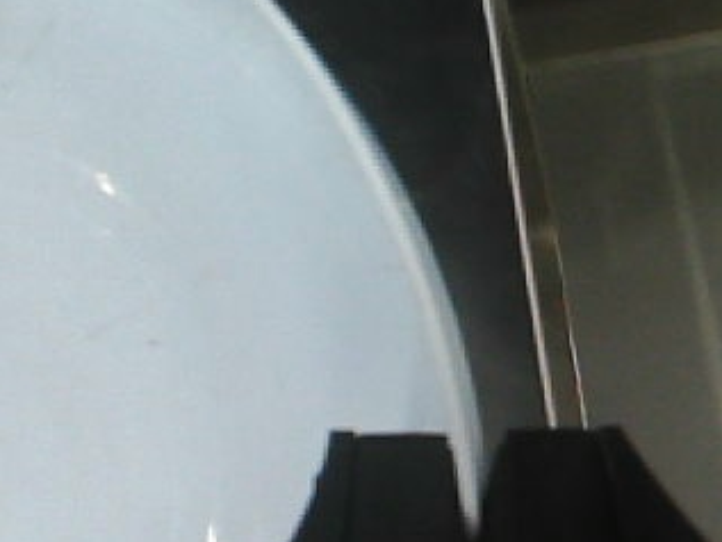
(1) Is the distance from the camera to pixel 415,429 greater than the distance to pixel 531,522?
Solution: Yep
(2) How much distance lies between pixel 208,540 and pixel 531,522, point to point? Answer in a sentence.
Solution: They're about 7.4 centimetres apart.
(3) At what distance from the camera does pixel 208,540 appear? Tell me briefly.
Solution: Maybe 16.3 centimetres.
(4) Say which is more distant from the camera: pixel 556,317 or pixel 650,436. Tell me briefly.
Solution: Looks like pixel 650,436.
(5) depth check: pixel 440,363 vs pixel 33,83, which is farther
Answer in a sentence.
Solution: Pixel 33,83, it's more distant.
